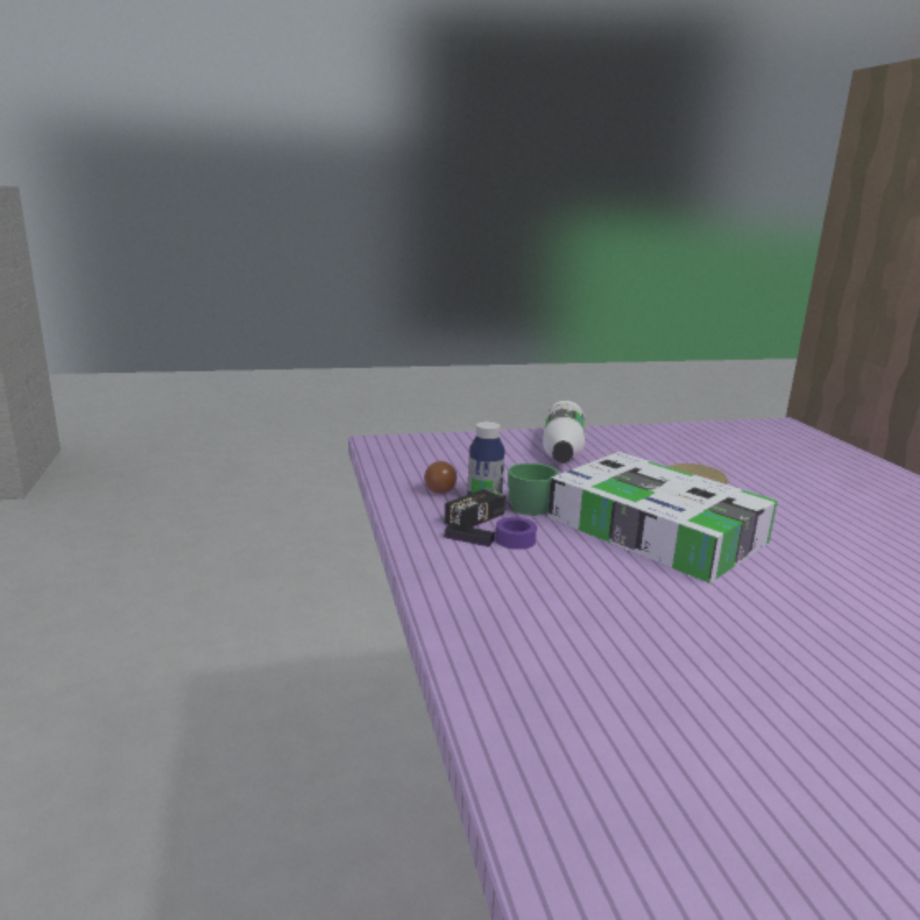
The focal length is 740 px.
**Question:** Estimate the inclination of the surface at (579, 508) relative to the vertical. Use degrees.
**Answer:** Approximately 0 degrees

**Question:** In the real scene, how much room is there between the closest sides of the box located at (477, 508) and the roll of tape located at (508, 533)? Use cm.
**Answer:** Approximately 3 cm

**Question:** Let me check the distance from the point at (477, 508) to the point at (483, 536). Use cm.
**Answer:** Approximately 5 cm

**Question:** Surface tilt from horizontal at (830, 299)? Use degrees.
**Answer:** Approximately 90 degrees

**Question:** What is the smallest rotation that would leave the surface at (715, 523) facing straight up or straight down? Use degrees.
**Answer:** Approximately 0 degrees

